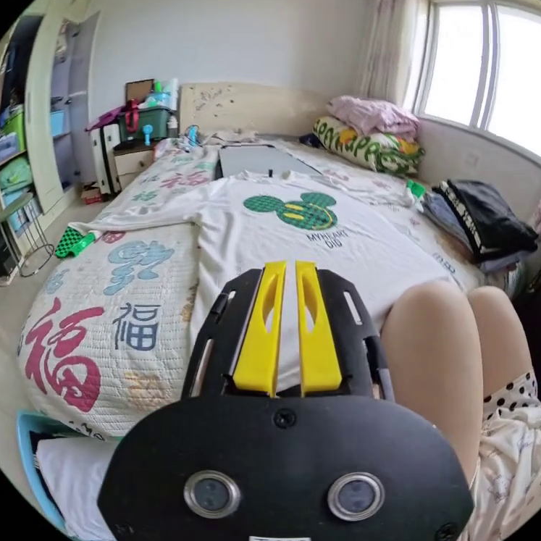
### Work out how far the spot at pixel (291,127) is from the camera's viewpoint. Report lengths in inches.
It's 117.8 in away.

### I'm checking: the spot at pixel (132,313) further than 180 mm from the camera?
Yes

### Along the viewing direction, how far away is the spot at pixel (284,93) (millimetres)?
I'd say 2625 mm.

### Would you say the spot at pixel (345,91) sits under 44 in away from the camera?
No

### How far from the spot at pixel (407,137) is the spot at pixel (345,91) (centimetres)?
That's roughly 186.5 cm.

